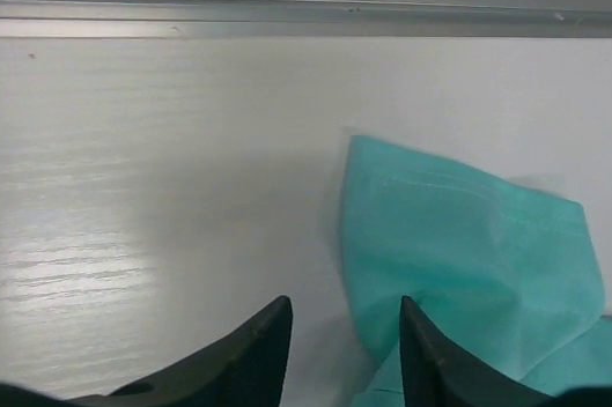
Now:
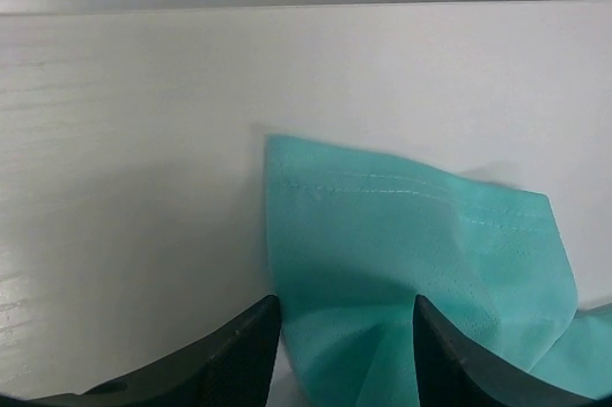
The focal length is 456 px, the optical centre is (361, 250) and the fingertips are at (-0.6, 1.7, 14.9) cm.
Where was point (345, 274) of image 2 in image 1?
[399, 246]
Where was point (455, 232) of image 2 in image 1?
[493, 225]
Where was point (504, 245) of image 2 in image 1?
[538, 242]
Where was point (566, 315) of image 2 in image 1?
[592, 312]
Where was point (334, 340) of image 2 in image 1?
[385, 296]
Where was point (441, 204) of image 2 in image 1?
[485, 201]
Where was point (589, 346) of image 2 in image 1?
out of view
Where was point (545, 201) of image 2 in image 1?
[579, 209]
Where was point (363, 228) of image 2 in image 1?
[419, 212]
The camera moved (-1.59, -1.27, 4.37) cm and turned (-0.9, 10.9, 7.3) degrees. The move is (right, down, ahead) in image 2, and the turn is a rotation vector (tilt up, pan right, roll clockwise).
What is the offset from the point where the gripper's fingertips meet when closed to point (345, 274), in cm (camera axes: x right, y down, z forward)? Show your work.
In image 1: (399, 246)
Lens distortion: small
Corrected for the turn = (399, 246) rotated by (0.9, -10.9, -7.3) degrees = (311, 240)
Parallax in x = 311 - 345 = -34 px
Pixels from centre = 311 - 361 = -50 px
Depth = (focal length · move right - pixels from centre · move ahead) / parallax = (456 · (-1.59) - (-50) · 4.37) / (-34) = (-725.04 - (-218.5)) / (-34) = -506.54 / (-34) = 14.9 cm
Right of the camera = (x - centre x) · depth / focal length = (345 - 361) · 14.9 / 456 = -0.5 cm
Down from the camera = (y - centre y) · depth / focal length = (274 - 250) · 14.9 / 456 = 0.8 cm
Offset = (right, down, depth) - fingertips = (-0.5, 0.8, 14.9) - (-0.6, 1.7, 14.9) = (0.1, -0.9, 0.0) cm
Would closing now pinch that exact spot? maybe
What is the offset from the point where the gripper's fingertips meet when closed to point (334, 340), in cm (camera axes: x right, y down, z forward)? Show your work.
In image 1: (385, 296)
Lens distortion: small
Corrected for the turn = (385, 296) rotated by (0.9, -10.9, -7.3) degrees = (303, 291)
Parallax in y = 291 - 340 = -49 px
Pixels from centre = 291 - 250 = 41 px
Depth = (focal length · move down - pixels from centre · move ahead) / parallax = (456 · (-1.27) - 41 · 4.37) / (-49) = (-579.12 - 179.17) / (-49) = -758.29 / (-49) = 15.5 cm
Right of the camera = (x - centre x) · depth / focal length = (334 - 361) · 15.5 / 456 = -0.9 cm
Down from the camera = (y - centre y) · depth / focal length = (340 - 250) · 15.5 / 456 = 3.1 cm
Offset = (right, down, depth) - fingertips = (-0.9, 3.1, 15.5) - (-0.6, 1.7, 14.9) = (-0.3, 1.4, 0.6) cm
Would closing now pinch that exact spot? maybe
